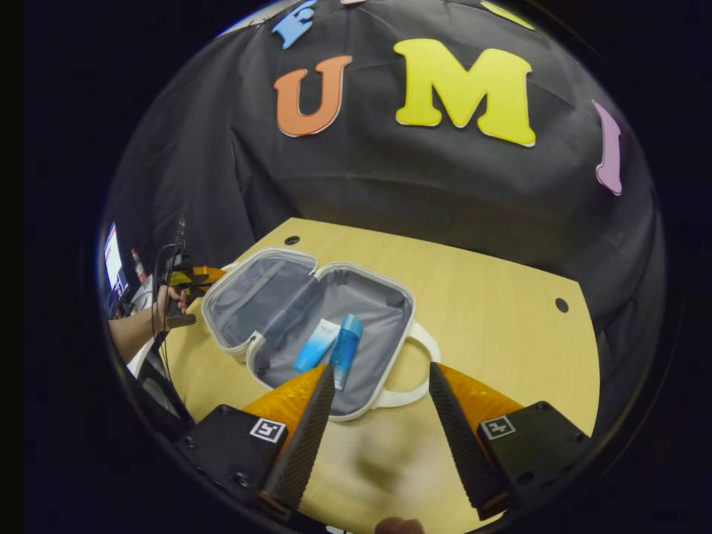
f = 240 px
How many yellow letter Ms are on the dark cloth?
Just one.
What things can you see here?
I can see an open case with two blue toiletry items inside, a wooden table, a black cloth with colourful letters, a person's hand at the left and gripper jaws.
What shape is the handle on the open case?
The handle is a rounded loop, like a letter D.
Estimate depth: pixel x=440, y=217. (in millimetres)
693
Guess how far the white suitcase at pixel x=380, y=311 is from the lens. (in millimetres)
446
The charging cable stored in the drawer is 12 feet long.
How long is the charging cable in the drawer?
12 feet
